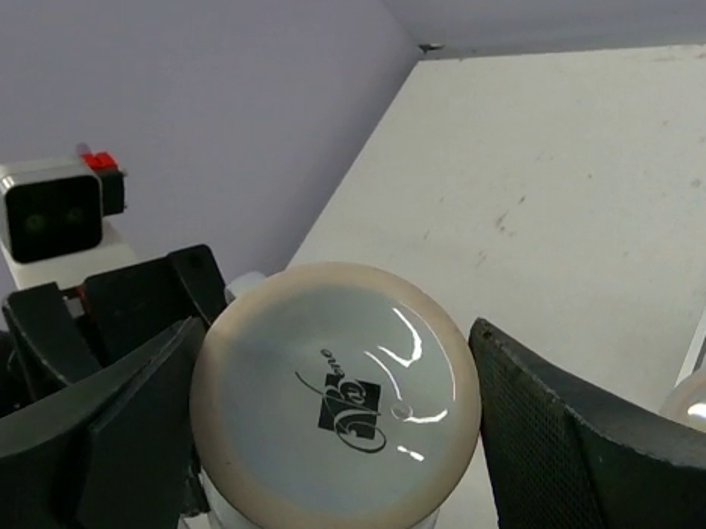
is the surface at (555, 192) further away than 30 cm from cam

Yep.

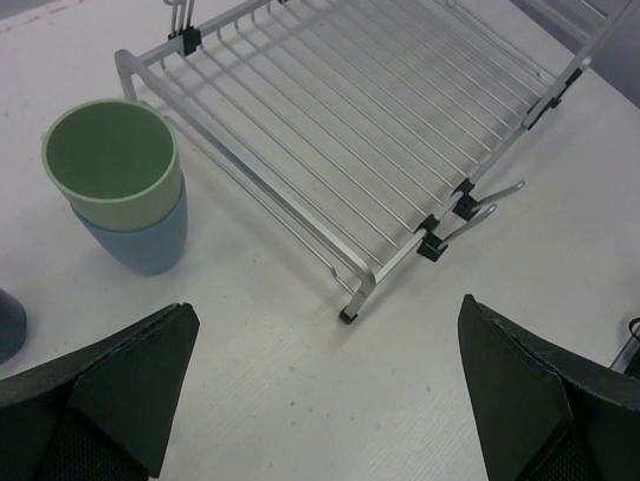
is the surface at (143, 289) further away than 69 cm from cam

Nope.

